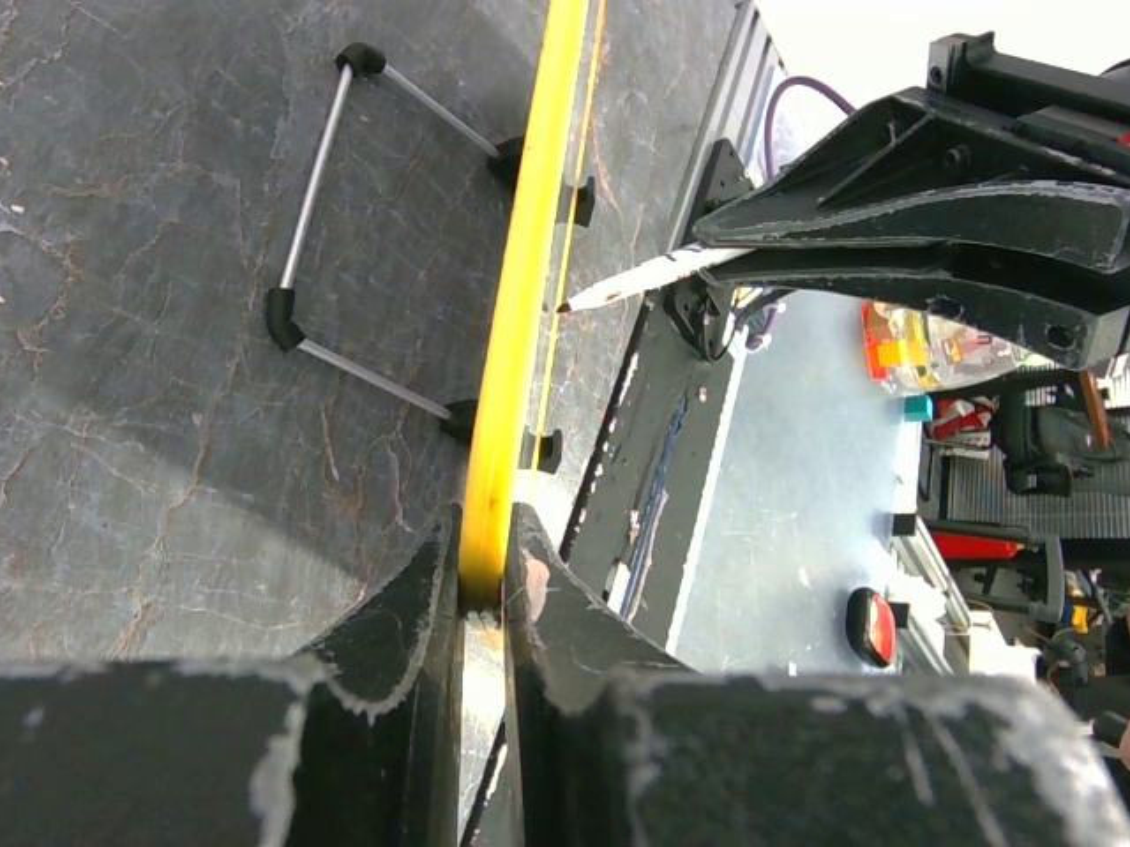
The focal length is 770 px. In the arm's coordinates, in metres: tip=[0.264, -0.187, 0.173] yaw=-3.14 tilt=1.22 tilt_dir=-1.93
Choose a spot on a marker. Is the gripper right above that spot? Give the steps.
Marker: at (675, 265)
Where the gripper would land: (154, 544)
Error right in the image ≈ 0.119 m
Error up in the image ≈ 0.096 m
Image right, in the arm's axes = (cos(yaw), sin(yaw)) = (cos(-3.14), sin(-3.14)) = (-1.000, -0.002)
Image up, in the arm's axes = (-sin(yaw), cos(yaw)) = (0.002, -1.000)
Move = error right · image right + error up · image up = 0.119 · (-1.000, -0.002) + 0.096 · (0.002, -1.000) = (-0.119, -0.096) m
Target = tip + move = (0.264, -0.187) + (-0.119, -0.096) = (0.145, -0.283) m
Length of the move = √((-0.119)² + (-0.096)²) = 0.153 m
Lined up (within 0.02 m)? 0.153 ≥ 0.02, so no
